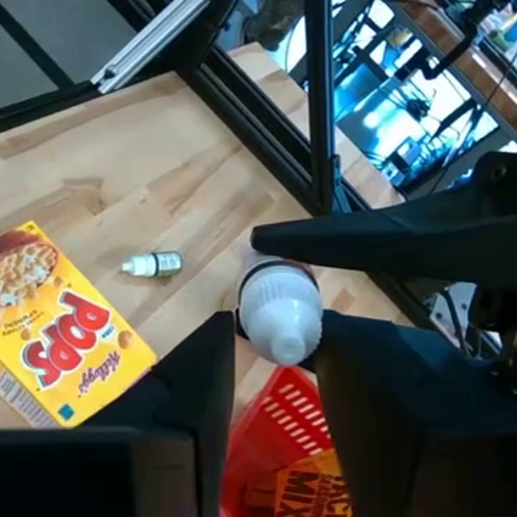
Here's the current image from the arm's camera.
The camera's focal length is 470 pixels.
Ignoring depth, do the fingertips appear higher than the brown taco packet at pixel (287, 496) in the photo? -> yes
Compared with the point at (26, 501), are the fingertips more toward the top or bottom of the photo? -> top
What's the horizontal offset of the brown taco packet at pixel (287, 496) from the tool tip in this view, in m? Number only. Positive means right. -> 0.020
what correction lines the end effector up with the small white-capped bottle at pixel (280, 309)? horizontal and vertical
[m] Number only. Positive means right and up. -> [-0.002, 0.014]
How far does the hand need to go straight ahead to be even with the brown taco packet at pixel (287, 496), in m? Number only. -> 0.128
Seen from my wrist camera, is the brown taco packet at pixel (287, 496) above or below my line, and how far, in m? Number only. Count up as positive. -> -0.193
